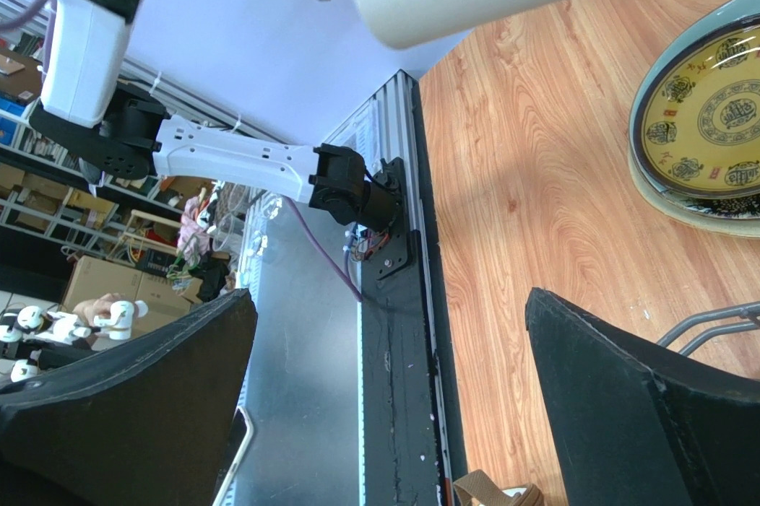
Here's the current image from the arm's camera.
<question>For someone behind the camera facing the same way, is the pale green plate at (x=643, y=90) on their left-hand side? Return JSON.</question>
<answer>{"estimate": "no"}</answer>
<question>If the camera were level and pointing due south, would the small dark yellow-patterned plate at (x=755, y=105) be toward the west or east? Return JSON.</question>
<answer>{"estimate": "west"}</answer>
